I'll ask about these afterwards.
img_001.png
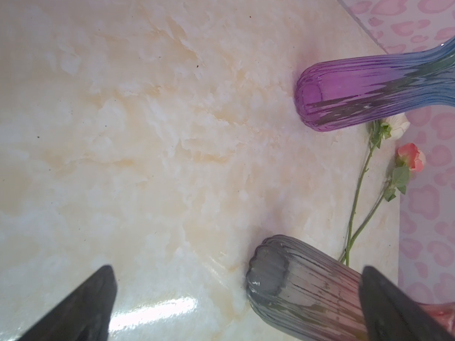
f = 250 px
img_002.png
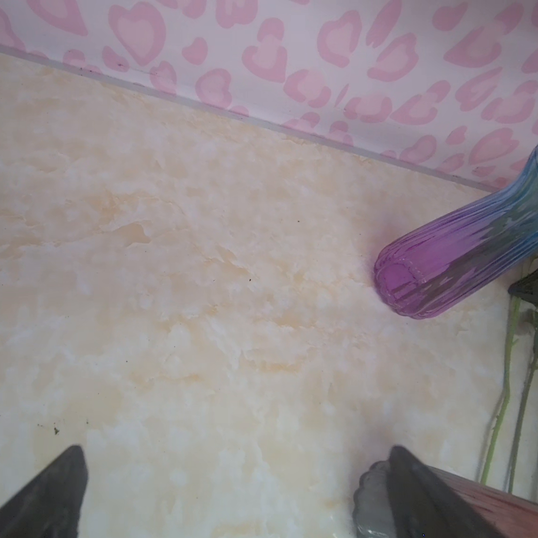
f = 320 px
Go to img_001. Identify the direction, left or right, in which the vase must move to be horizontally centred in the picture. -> left
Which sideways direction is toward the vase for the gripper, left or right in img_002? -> right
